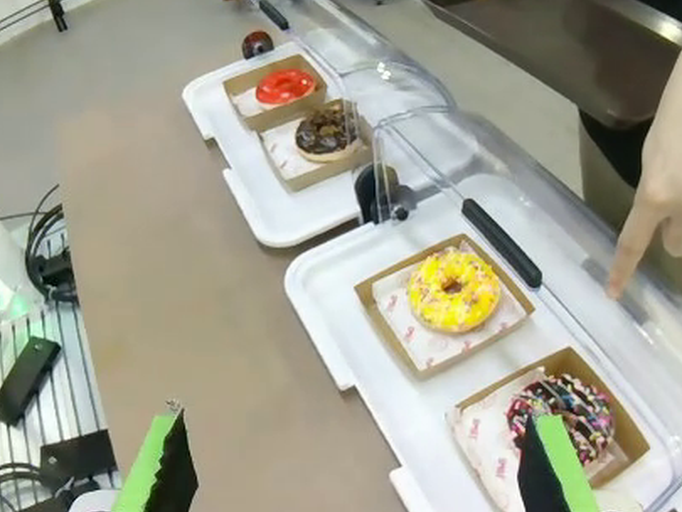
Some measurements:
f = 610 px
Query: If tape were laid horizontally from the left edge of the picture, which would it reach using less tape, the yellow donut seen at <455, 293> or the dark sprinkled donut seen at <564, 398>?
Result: the yellow donut
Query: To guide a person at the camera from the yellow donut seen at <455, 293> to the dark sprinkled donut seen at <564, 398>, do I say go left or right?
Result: right
